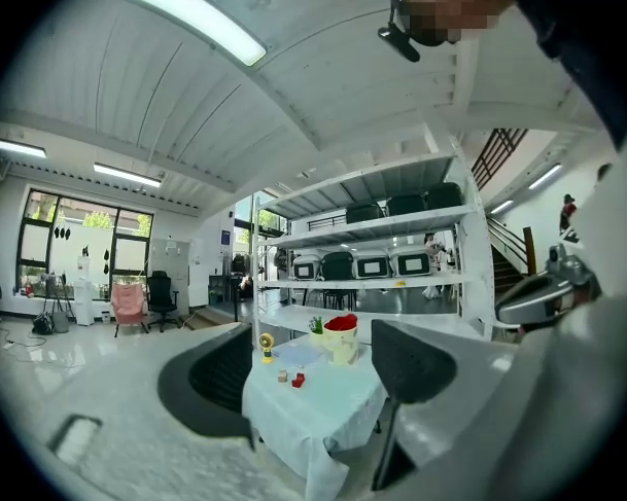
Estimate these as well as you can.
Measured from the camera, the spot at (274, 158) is 2.3m away.
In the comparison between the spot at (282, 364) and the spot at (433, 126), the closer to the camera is the spot at (282, 364).
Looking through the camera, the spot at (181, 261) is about 3.0m away.
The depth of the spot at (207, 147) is 1.8m.
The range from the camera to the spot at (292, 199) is 1.6m.
